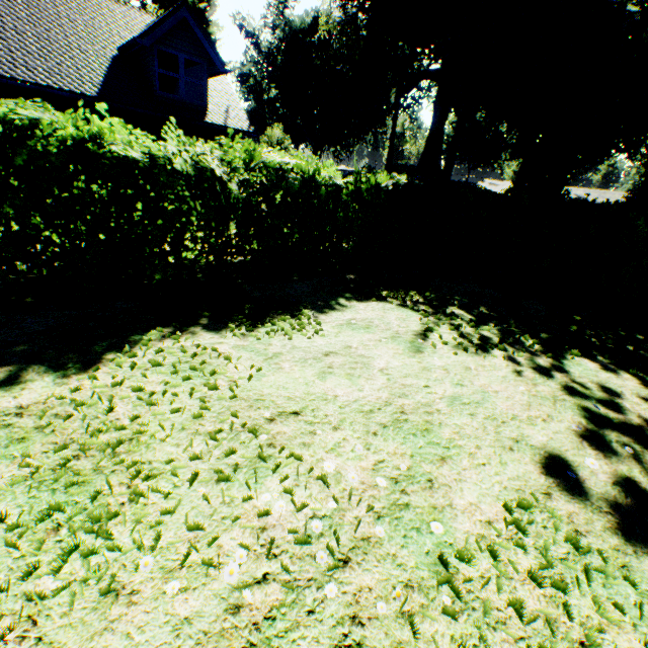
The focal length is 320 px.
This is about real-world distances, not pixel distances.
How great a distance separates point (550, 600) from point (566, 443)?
1.61 m

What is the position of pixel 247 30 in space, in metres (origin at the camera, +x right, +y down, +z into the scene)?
(-12.21, -46.82, 51.75)

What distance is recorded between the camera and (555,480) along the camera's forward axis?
2.71 meters

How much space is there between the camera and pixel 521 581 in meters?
1.99

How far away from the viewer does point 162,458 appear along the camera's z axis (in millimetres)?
2475

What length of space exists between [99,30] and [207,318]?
15.5 m

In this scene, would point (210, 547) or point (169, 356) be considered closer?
point (210, 547)

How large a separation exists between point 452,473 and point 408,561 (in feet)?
2.87

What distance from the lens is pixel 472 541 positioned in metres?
2.17

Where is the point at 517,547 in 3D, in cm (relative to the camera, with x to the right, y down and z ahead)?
(130, 150, 217)

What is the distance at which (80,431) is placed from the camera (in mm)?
2635

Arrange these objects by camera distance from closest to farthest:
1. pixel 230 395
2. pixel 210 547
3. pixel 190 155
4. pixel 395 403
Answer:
1. pixel 210 547
2. pixel 230 395
3. pixel 395 403
4. pixel 190 155

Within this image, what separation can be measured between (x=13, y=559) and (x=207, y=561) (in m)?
1.08

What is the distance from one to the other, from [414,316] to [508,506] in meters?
3.69

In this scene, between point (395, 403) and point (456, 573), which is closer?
point (456, 573)

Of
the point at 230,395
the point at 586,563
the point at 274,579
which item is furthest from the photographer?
the point at 230,395

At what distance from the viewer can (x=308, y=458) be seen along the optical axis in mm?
2539

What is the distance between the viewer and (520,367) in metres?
4.46

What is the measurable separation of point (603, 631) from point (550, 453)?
138cm

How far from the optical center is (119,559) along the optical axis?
1.87 meters

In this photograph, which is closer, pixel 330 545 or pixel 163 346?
pixel 330 545

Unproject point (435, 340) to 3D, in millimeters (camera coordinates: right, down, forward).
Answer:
(1694, 253, 4906)

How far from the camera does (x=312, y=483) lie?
2.35 metres
